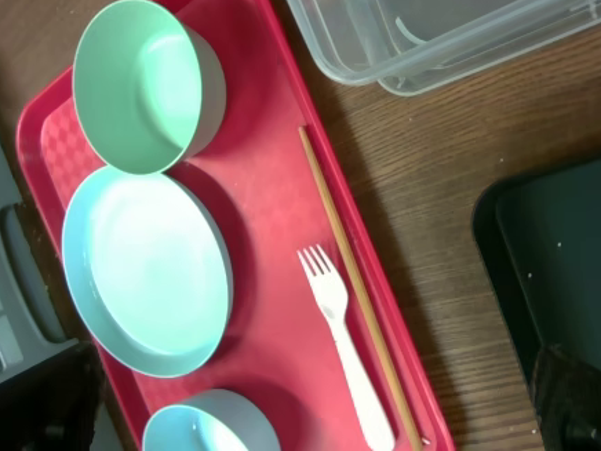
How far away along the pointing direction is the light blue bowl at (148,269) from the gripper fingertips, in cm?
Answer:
The light blue bowl at (148,269) is 25.5cm ahead.
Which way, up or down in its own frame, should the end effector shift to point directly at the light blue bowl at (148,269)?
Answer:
You'd move down.
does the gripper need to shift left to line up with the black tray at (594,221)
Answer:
No.
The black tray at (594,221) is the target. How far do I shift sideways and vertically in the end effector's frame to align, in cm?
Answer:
Move 15.2cm right and 4.0cm down.
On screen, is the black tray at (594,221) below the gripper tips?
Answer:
No.
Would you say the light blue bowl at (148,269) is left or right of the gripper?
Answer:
From what I can see, left.
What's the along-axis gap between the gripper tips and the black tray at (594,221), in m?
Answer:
The black tray at (594,221) is 0.147m ahead.
